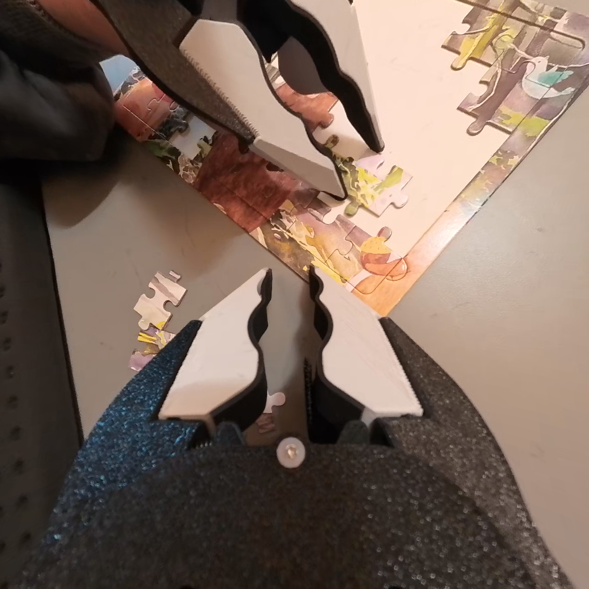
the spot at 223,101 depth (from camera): 11 cm
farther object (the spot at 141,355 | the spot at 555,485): The spot at 141,355
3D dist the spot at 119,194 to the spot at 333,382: 24 cm
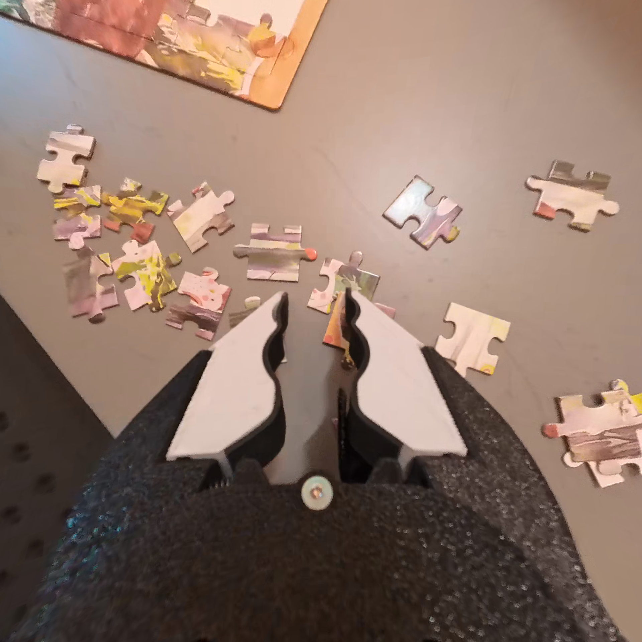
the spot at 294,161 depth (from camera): 17 cm
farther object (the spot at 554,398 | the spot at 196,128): The spot at 196,128
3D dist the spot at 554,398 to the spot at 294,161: 20 cm
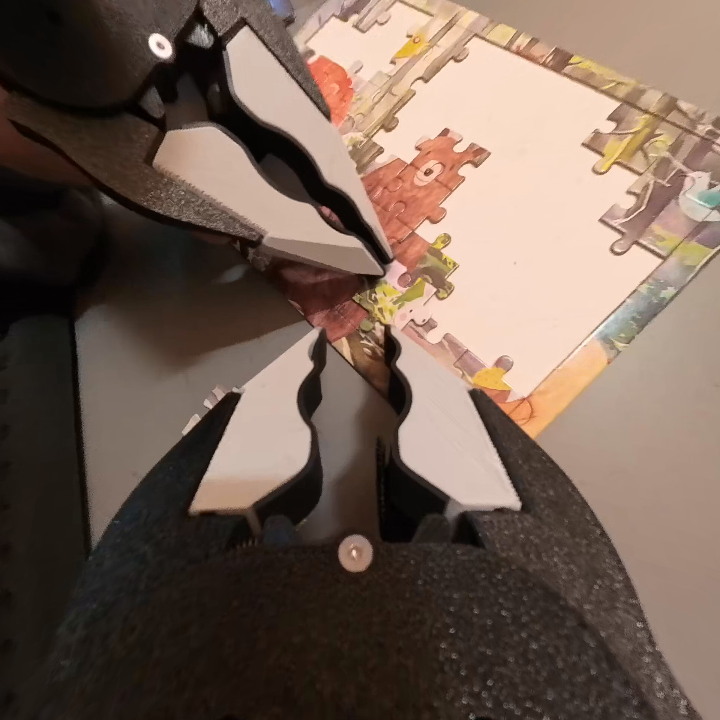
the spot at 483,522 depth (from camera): 6 cm
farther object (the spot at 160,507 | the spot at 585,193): The spot at 585,193
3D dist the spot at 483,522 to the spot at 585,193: 18 cm
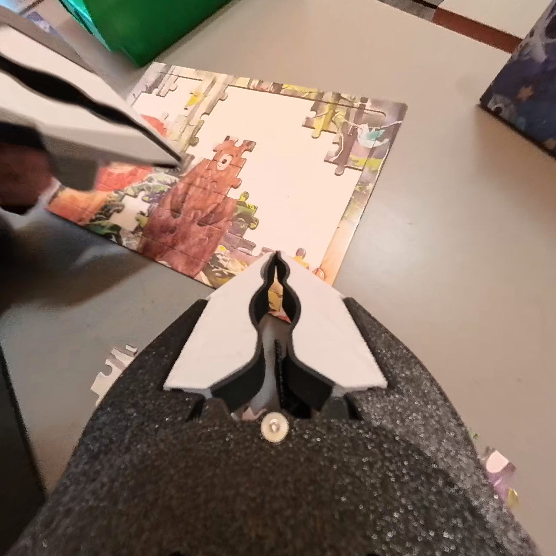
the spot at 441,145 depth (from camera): 19 cm
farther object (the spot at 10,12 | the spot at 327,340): The spot at 10,12
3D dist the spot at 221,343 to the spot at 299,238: 13 cm
